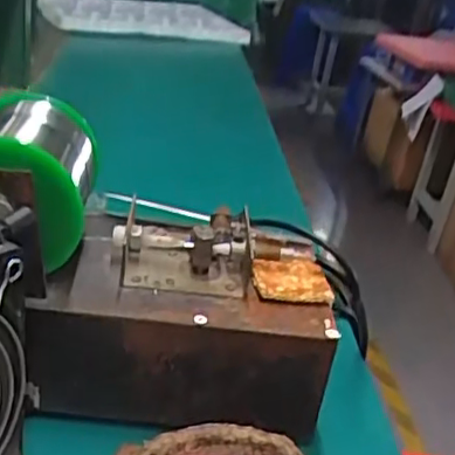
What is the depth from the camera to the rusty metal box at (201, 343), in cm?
37.9
